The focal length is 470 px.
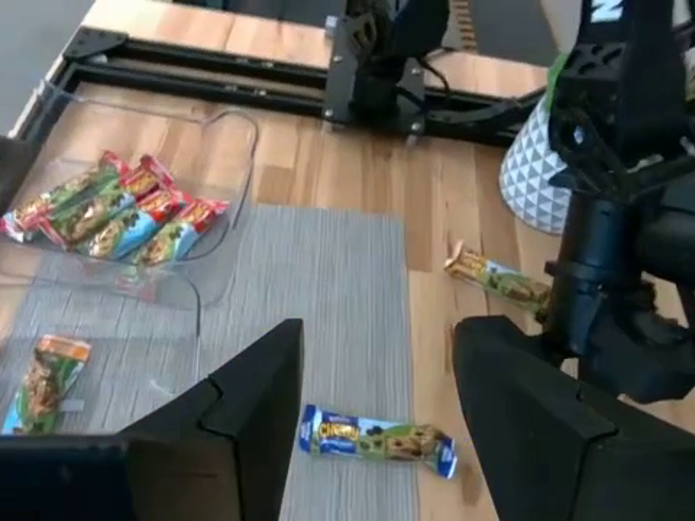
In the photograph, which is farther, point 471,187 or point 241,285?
point 471,187

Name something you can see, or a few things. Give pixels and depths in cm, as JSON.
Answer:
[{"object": "blue bar", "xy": [378, 437], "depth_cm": 38.8}]

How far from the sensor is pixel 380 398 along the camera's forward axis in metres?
0.422

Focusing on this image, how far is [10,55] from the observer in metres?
1.981

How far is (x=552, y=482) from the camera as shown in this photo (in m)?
0.070

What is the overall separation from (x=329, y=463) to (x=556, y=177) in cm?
29.2

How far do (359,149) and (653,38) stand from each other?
347 mm

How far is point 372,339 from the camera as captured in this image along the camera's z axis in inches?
17.74

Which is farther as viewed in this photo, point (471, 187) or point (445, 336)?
point (471, 187)

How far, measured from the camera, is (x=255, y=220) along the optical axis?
1.665ft

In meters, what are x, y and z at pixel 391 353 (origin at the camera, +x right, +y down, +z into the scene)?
(0.042, 0.089, 0.446)

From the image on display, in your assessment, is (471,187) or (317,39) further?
(317,39)

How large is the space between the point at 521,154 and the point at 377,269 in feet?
0.679

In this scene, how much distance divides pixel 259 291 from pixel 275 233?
71 mm

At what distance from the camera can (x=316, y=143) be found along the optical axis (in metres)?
0.580

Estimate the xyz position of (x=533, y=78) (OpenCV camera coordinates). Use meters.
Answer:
(0.277, -0.271, 0.700)

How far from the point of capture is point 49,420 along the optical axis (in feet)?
1.209

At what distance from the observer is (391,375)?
0.435 m
